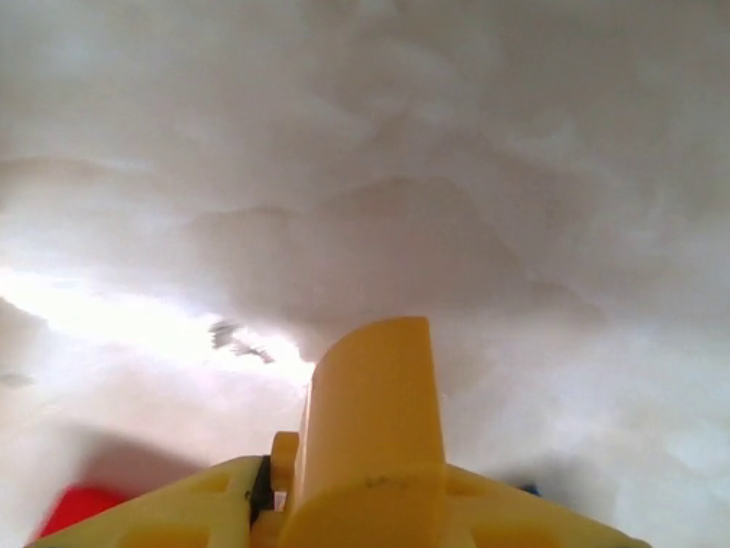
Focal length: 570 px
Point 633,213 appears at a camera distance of 11.4 cm.
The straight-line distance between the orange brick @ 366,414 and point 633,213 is 7.3 cm.
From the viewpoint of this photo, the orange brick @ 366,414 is 7.3 cm away.
